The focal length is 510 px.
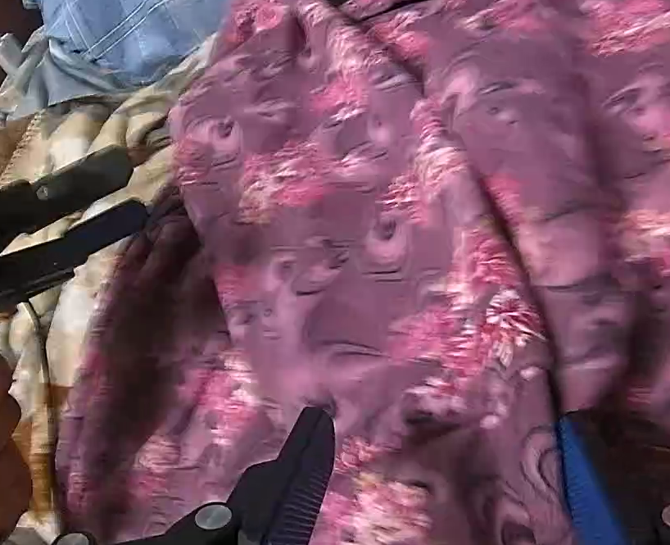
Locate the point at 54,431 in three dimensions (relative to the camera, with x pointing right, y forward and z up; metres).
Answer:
(-0.214, 0.321, -0.112)

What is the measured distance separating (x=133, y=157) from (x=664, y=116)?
41.8 cm

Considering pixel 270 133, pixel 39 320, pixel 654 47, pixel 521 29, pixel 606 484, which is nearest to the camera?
pixel 606 484

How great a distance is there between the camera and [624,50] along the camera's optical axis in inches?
7.47

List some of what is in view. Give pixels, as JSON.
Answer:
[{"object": "purple rose-patterned blouse", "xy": [510, 220]}]

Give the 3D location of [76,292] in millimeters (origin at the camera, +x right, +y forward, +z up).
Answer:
(-214, 376, -14)

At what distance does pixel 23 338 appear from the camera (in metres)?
0.41

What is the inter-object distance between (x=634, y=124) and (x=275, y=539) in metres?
0.19

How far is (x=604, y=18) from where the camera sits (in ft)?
0.68

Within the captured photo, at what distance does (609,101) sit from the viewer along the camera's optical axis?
0.18 m

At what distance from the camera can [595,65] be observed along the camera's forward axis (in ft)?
0.64

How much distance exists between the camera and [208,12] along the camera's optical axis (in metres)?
0.46

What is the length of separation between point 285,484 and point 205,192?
226 millimetres

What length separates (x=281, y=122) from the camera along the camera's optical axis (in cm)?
28.2

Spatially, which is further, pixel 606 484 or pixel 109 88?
pixel 109 88

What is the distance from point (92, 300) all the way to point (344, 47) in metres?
0.25

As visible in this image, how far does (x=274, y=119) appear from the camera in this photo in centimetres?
28.6
